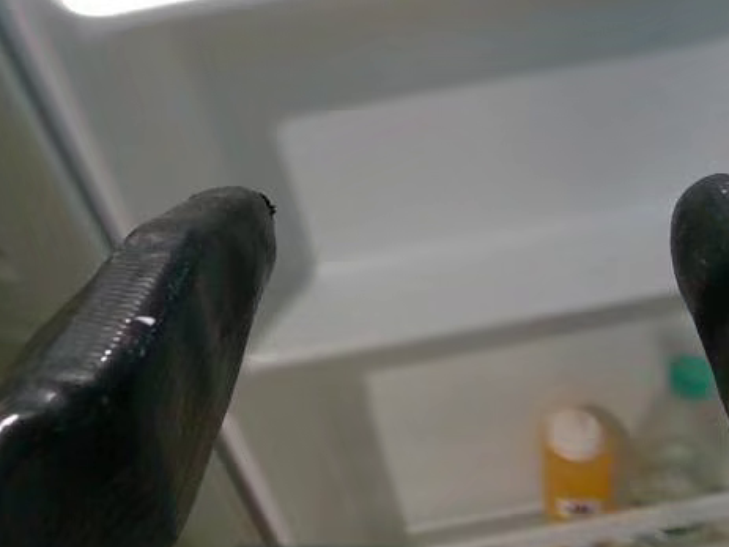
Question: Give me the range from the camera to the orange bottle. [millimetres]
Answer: 493 mm

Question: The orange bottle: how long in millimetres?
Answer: 87 mm

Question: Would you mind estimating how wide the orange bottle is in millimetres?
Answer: 56 mm

